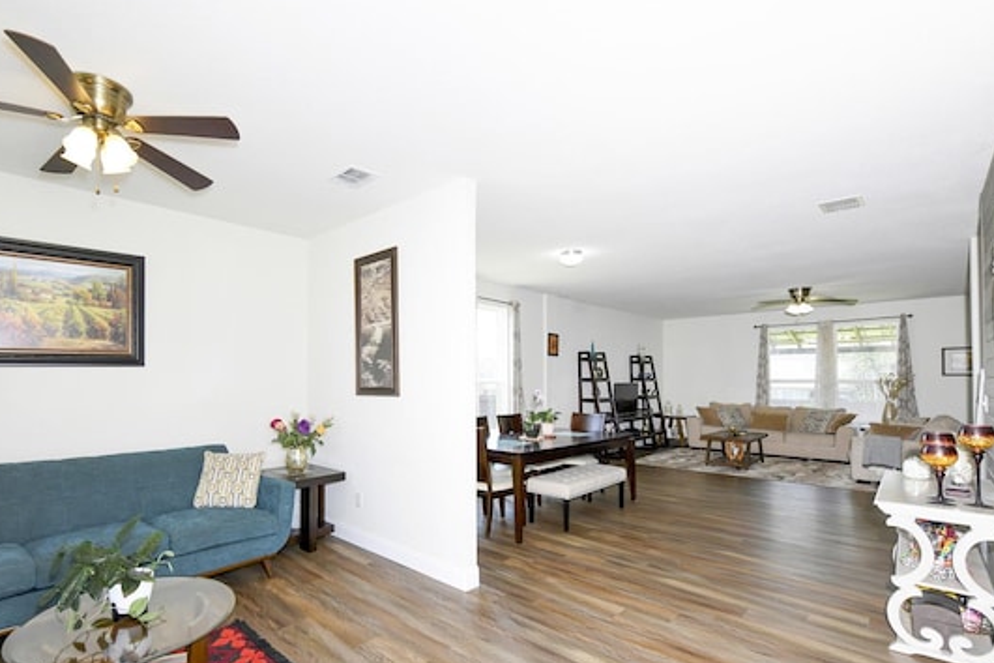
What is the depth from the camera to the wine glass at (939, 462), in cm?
238.1
